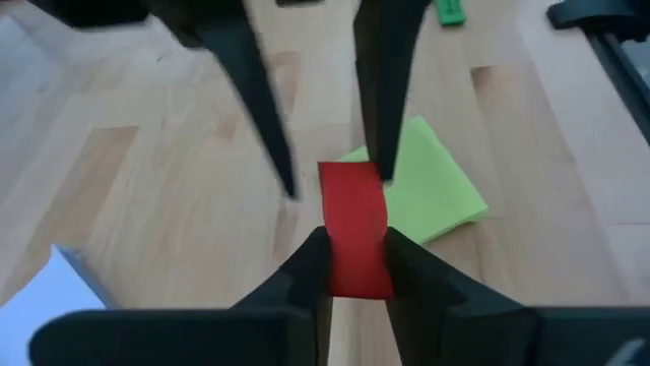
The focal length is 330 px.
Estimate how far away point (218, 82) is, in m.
0.302
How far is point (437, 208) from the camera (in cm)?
18.5
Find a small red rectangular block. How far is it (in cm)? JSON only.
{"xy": [355, 214], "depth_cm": 10.1}
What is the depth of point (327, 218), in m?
0.101
